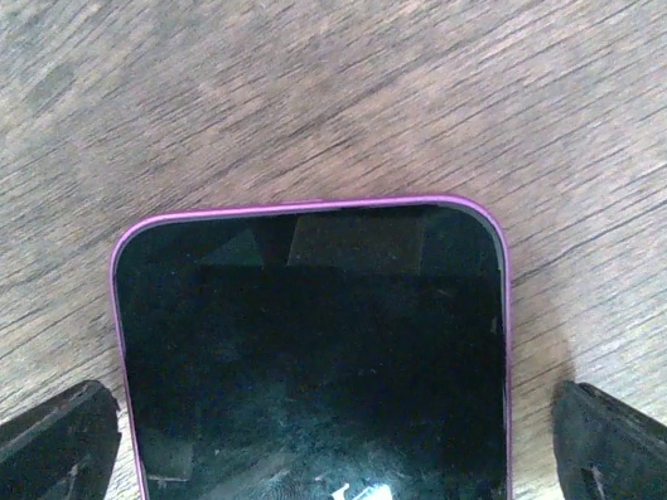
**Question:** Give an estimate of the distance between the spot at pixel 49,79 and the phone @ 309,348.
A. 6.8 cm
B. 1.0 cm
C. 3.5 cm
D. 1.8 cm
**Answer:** A

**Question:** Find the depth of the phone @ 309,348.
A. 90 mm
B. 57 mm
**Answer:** A

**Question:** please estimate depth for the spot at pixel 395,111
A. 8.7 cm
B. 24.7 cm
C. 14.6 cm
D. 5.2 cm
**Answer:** A

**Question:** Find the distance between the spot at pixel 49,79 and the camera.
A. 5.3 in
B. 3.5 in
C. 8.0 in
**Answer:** B

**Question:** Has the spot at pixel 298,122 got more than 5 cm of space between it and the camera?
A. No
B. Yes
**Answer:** B

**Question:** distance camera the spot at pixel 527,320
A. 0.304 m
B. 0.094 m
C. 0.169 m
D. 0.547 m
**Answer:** B

